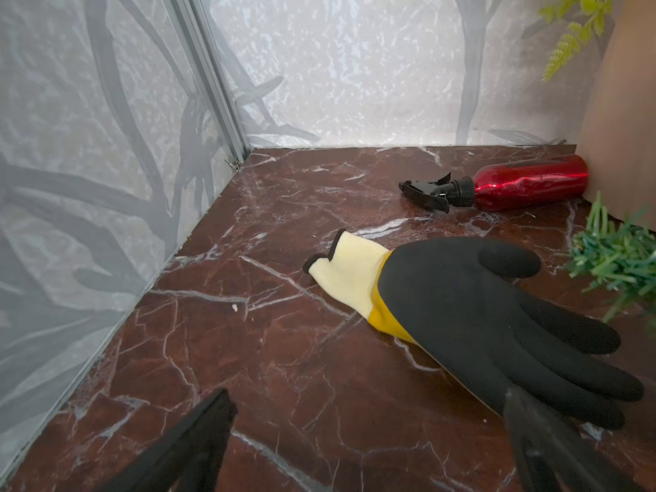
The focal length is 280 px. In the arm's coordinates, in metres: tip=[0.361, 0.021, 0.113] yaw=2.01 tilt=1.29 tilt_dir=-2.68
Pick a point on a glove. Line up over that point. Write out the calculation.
Glove: at (431, 292)
Spot straight below the gripper: (377, 470)
Gap right in the picture ≈ 0.046 m
Gap up in the picture ≈ 0.096 m
Picture right, in the arm's axes = (cos(yaw), sin(yaw)) = (cos(2.01), sin(2.01)) = (-0.425, 0.905)
Picture up, in the arm's axes = (-sin(yaw), cos(yaw)) = (-0.905, -0.425)
Move = gap right × picture right + gap up × picture up = 0.046 × (-0.425, 0.905) + 0.096 × (-0.905, -0.425) = (-0.106, 0.001) m
New position = tip + move = (0.361, 0.021) + (-0.106, 0.001) = (0.255, 0.022) m
Distance to move = √((-0.106)² + 0.001²) = 0.106 m
Lined up to begin with (within 0.02 m)? 0.106 ≥ 0.02, so no
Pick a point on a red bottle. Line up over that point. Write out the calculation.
Red bottle: at (546, 180)
Spot straight below the gripper: (377, 470)
Gap right in the picture ≈ 0.188 m
Gap up in the picture ≈ 0.224 m
Picture right, in the arm's axes = (cos(yaw), sin(yaw)) = (cos(2.01), sin(2.01)) = (-0.425, 0.905)
Picture up, in the arm's axes = (-sin(yaw), cos(yaw)) = (-0.905, -0.425)
Move = gap right × picture right + gap up × picture up = 0.188 × (-0.425, 0.905) + 0.224 × (-0.905, -0.425) = (-0.283, 0.075) m
New position = tip + move = (0.361, 0.021) + (-0.283, 0.075) = (0.078, 0.096) m
Distance to move = √((-0.283)² + 0.075²) = 0.293 m
Lined up to begin with (within 0.02 m)? 0.293 ≥ 0.02, so no
